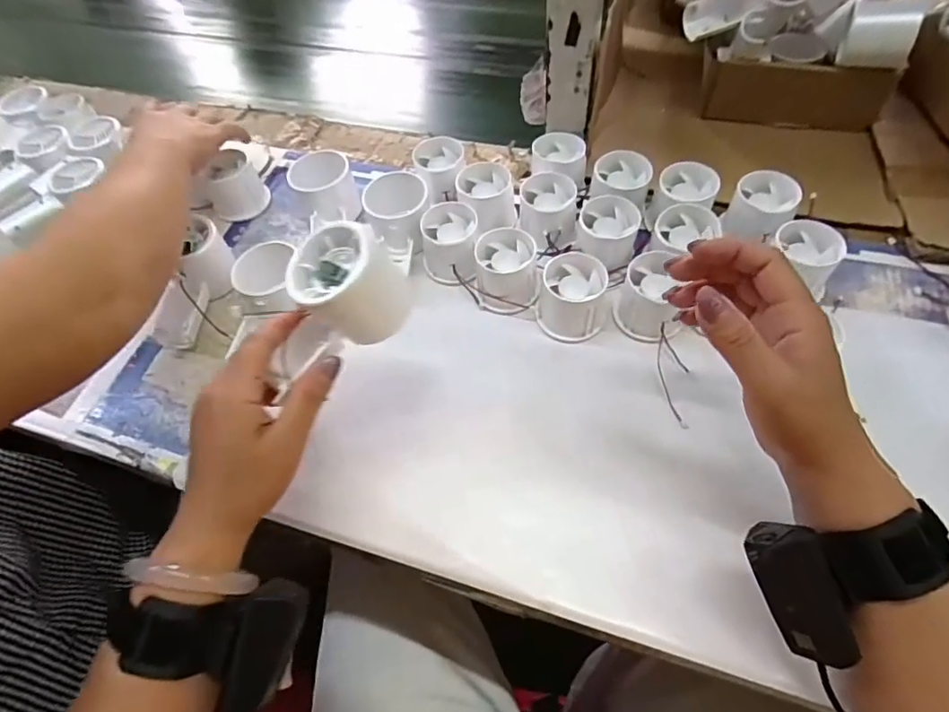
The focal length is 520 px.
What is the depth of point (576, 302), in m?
0.407
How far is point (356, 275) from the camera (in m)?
0.295
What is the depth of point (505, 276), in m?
0.428
